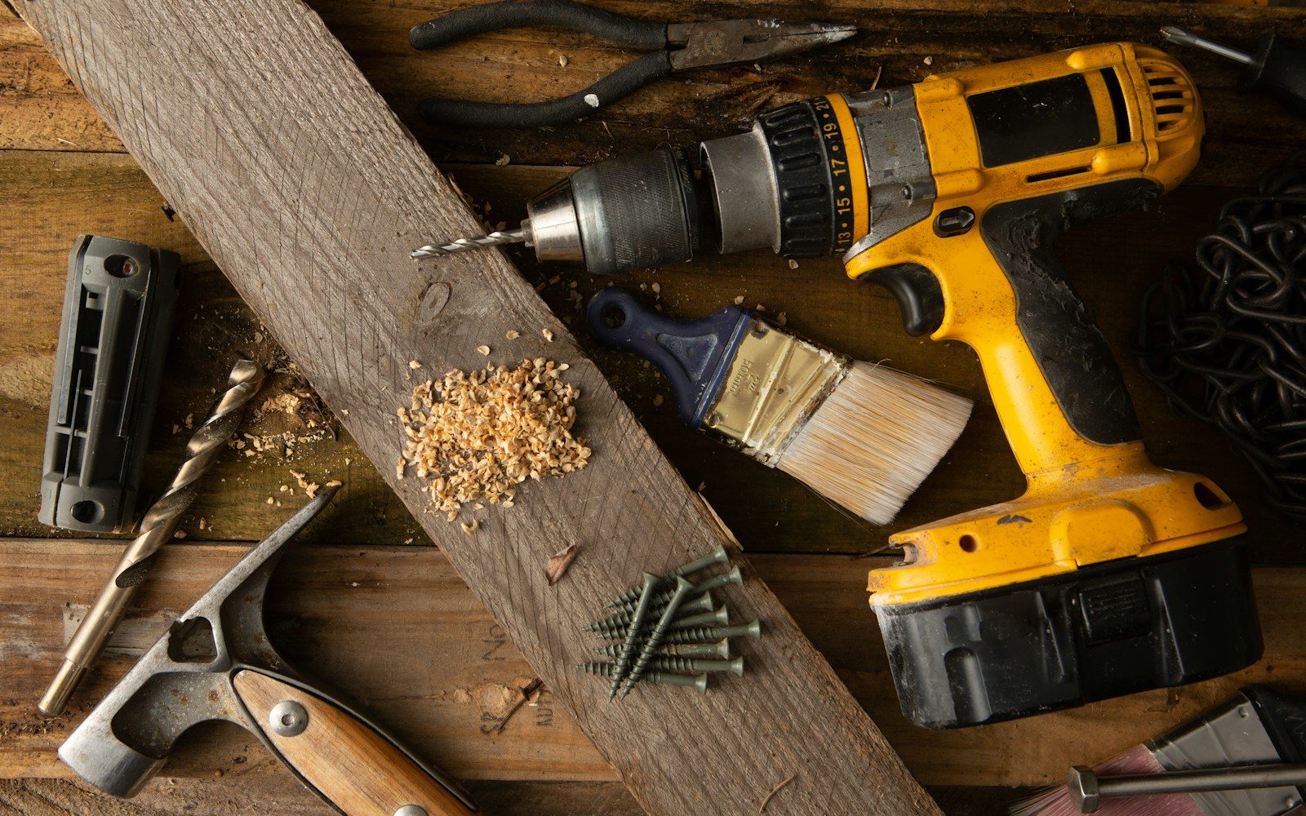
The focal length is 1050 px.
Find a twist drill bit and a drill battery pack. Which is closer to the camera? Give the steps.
Twist drill bit: at (150, 535), depth ≈ 41.2 cm
Drill battery pack: at (1072, 636), depth ≈ 36.6 cm
Comparison: 36.6 < 41.2
Closer to the camera: drill battery pack
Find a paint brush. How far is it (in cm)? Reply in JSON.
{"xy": [793, 400], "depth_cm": 42.3}
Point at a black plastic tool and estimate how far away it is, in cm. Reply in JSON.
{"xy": [104, 382], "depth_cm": 39.7}
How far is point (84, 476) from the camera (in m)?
0.401
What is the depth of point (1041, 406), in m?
0.383
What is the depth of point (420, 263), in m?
0.401
